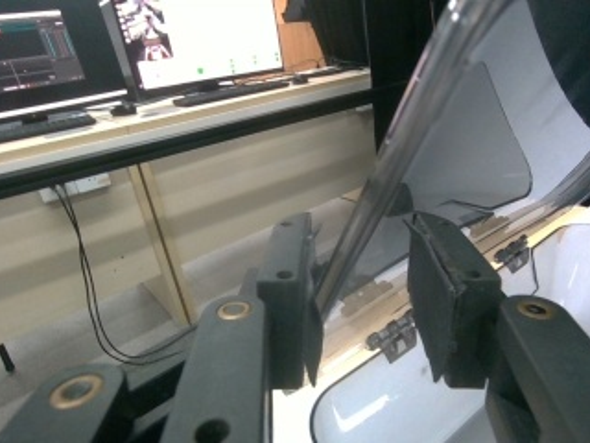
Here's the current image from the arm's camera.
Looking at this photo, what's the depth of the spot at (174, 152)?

I'd estimate 91.3cm.

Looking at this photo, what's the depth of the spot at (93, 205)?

I'd estimate 117.0cm.

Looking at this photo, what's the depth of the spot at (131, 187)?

I'd estimate 122.7cm.

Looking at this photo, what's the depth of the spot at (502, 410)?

I'd estimate 6.6cm.

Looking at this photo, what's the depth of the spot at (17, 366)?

I'd estimate 142.2cm.

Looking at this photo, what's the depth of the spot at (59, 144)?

I'd estimate 105.9cm.

